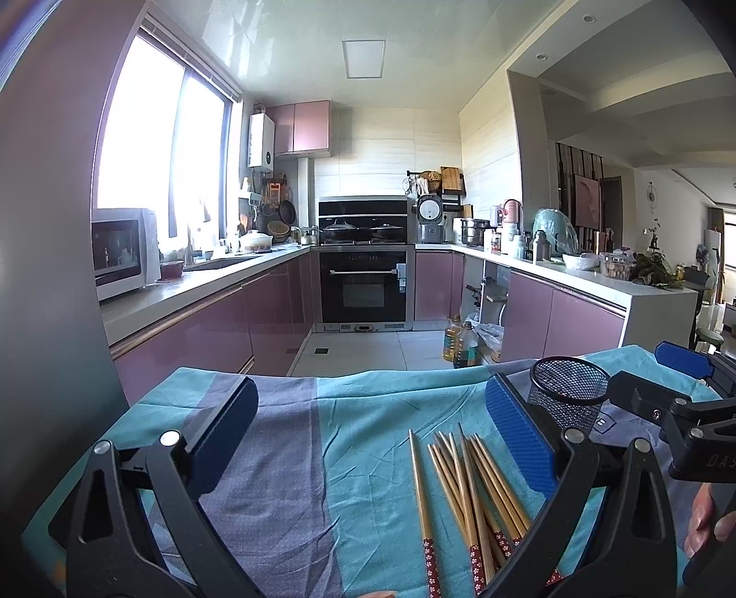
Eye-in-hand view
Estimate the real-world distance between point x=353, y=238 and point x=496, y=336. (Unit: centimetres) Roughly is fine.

152 cm.

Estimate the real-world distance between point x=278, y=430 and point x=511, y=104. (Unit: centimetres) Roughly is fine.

226 cm.

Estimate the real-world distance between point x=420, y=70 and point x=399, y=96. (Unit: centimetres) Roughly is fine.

56 cm.

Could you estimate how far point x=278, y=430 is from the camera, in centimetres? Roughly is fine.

28 cm.

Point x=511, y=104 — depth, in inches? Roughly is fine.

59 in.

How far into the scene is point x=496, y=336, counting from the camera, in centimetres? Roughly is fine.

162 cm.

